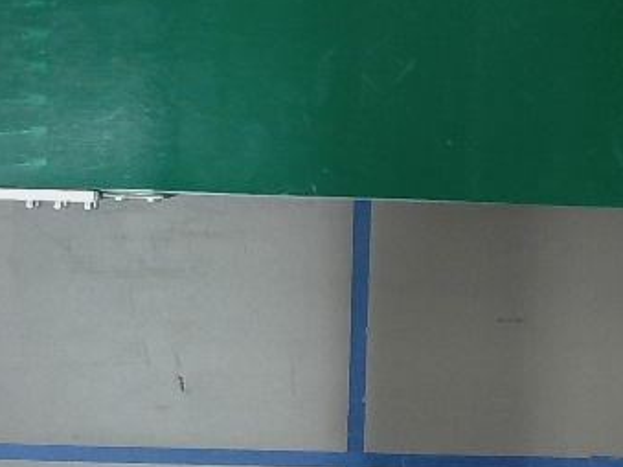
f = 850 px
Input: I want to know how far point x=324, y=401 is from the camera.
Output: 20 in from the camera.
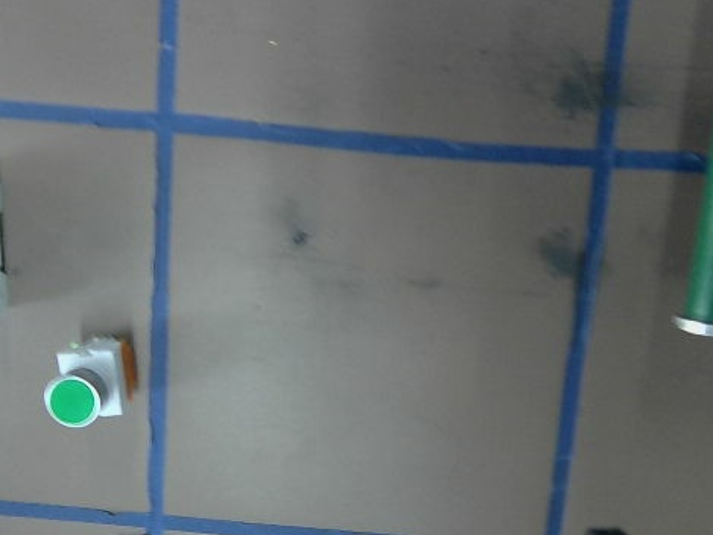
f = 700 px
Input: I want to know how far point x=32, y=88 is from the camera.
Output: 15 in from the camera.
